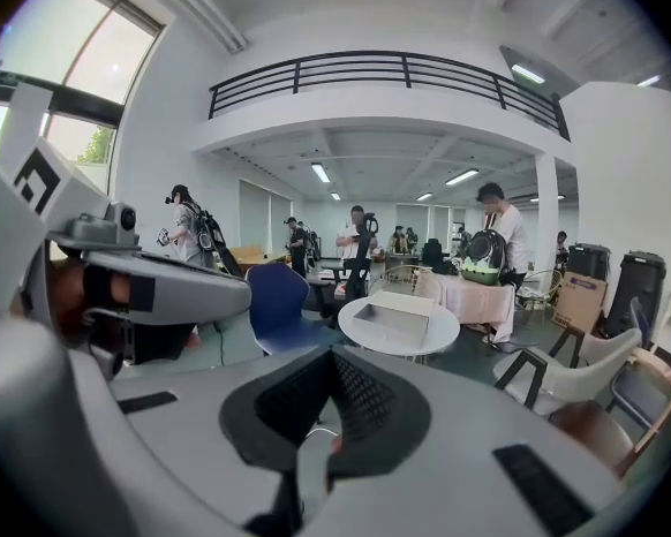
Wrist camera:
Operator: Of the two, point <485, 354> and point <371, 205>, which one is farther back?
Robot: Point <371, 205>.
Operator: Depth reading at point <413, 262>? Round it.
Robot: 4.3 meters.
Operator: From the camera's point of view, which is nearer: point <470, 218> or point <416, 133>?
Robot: Point <416, 133>.
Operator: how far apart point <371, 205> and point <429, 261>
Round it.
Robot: 2.4 meters.
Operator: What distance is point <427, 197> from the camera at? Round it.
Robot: 4.7 meters.
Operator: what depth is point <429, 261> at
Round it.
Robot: 4.9 meters.
